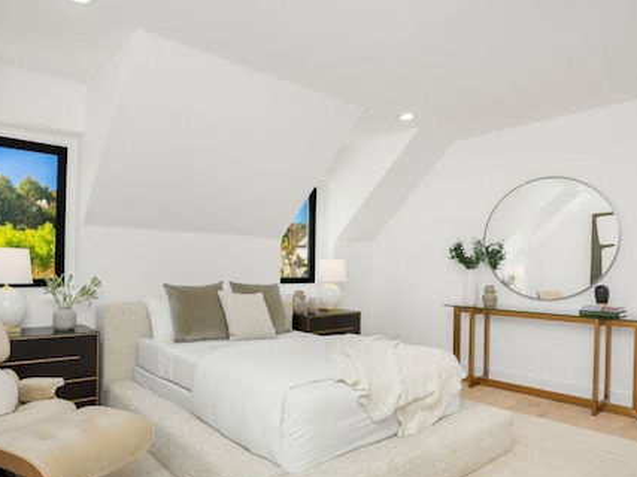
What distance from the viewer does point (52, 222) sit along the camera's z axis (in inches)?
142

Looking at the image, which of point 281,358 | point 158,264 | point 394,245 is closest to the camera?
point 281,358

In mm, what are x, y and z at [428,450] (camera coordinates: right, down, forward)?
(556, 1091, 2376)

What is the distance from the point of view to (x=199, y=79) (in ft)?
10.8

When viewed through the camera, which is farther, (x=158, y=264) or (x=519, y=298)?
(x=519, y=298)

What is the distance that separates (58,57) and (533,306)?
4.66 meters

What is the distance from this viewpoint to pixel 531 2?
2746 millimetres

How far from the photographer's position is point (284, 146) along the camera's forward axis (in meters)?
4.15

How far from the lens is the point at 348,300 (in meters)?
5.86

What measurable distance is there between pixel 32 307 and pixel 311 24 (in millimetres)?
2921

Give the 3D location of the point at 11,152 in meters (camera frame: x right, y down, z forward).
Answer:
(-2.41, -0.68, 3.41)

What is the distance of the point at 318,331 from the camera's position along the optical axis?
4.71 metres

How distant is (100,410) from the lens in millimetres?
2223

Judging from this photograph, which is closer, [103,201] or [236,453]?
[236,453]

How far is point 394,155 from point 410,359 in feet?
9.71

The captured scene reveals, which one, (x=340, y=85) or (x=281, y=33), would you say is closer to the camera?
(x=281, y=33)

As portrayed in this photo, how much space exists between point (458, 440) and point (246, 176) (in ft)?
8.91

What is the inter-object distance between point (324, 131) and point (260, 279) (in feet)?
5.41

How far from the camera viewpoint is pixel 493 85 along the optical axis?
3.91 meters

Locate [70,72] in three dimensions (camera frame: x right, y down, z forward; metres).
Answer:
(-1.92, -1.28, 3.45)

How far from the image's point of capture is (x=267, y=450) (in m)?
2.08

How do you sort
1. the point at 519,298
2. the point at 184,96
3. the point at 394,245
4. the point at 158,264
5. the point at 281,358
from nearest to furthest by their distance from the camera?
the point at 281,358
the point at 184,96
the point at 158,264
the point at 519,298
the point at 394,245

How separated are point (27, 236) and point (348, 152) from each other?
356cm
